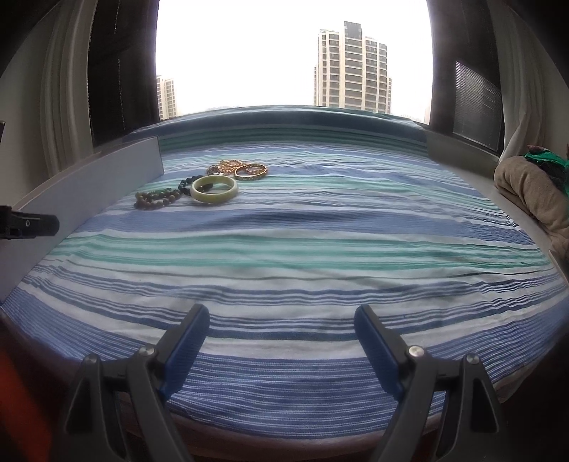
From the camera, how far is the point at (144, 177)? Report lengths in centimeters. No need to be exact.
44

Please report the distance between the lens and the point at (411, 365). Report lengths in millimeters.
62

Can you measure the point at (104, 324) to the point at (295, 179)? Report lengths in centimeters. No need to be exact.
38

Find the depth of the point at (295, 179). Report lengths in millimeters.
408

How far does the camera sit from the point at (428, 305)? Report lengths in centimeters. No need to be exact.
16

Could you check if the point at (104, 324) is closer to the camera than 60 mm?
No.

